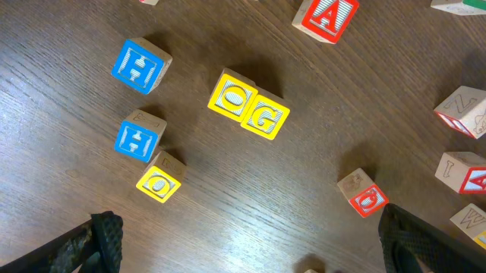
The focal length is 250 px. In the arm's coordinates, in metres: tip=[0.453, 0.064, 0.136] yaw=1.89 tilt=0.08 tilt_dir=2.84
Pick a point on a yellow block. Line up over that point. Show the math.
Yellow block: at (267, 114)
Where the gripper would land: (236, 124)
Error right in the image ~ 0.026 m
Error up in the image ~ 0.007 m
Image right, in the arm's axes = (cos(yaw), sin(yaw)) = (cos(1.89), sin(1.89)) = (-0.314, 0.949)
Image up, in the arm's axes = (-sin(yaw), cos(yaw)) = (-0.949, -0.314)
Move = error right * image right + error up * image up = 0.026 * (-0.314, 0.949) + 0.007 * (-0.949, -0.314) = (-0.015, 0.022) m
New position = tip + move = (0.453, 0.064) + (-0.015, 0.022) = (0.438, 0.086) m
Length of the move = sqrt((-0.015)**2 + 0.022**2) = 0.027 m
Lined up to begin with (within 0.02 m)? 0.027 >= 0.02, so no
